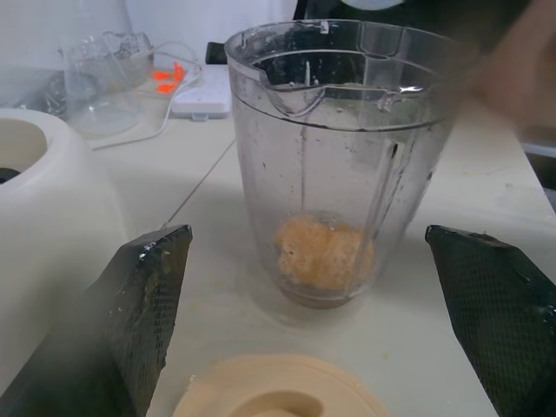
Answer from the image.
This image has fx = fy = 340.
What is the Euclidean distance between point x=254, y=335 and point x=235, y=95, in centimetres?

About 16 centimetres.

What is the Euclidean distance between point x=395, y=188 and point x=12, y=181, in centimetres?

About 17 centimetres.

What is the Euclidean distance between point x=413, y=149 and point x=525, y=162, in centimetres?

About 39 centimetres.

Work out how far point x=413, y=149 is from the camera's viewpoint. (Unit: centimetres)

About 16 centimetres.

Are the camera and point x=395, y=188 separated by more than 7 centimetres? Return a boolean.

True

